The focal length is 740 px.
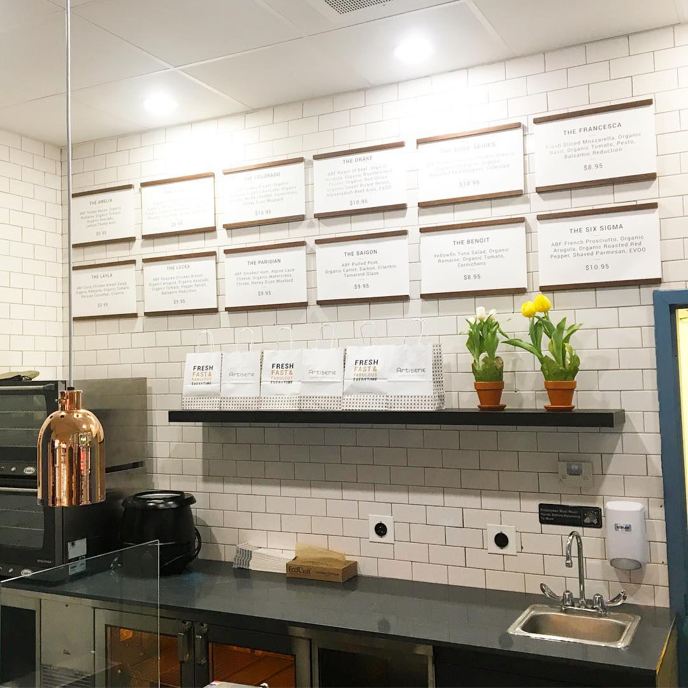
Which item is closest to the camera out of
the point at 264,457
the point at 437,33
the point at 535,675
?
the point at 535,675

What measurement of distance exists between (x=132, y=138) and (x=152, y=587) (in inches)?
99.7

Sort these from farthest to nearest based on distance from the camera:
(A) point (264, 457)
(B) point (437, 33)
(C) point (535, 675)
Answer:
1. (A) point (264, 457)
2. (B) point (437, 33)
3. (C) point (535, 675)

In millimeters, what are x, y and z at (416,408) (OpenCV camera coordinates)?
(284, 252, 2891)

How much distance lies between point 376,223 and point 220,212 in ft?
2.80

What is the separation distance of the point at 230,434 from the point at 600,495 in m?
1.70

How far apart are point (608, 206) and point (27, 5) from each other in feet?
7.23

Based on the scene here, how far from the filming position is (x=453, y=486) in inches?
122

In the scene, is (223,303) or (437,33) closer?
(437,33)

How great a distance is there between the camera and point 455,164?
10.3ft

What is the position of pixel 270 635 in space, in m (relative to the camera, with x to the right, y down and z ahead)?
(-0.27, 1.08, 2.74)

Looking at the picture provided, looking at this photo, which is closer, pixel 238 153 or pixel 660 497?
pixel 660 497

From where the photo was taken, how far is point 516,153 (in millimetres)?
3014

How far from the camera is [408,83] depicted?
3246mm

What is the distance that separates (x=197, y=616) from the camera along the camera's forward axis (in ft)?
9.41

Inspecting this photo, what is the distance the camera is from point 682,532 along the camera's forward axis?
267 centimetres

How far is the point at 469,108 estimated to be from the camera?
312 cm

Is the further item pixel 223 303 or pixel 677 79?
pixel 223 303

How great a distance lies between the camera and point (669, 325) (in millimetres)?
2715

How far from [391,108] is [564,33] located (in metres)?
0.79

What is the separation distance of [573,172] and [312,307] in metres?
1.27

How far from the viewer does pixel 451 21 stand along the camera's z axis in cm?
270

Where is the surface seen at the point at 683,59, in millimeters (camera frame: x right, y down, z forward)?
(1256, -1053, 2748)
